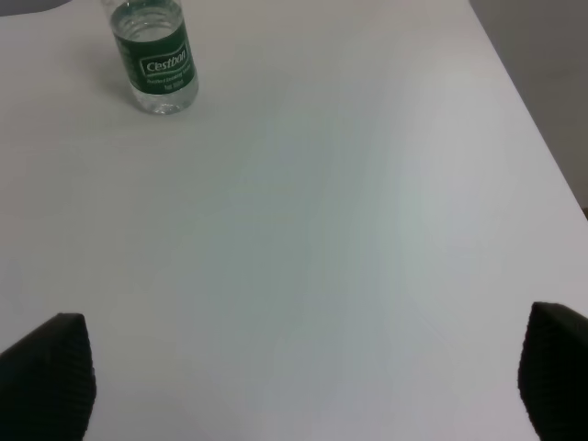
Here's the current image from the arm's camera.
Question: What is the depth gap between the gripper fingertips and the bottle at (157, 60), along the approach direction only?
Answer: 36 centimeters.

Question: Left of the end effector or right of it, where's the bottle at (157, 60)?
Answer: Left.

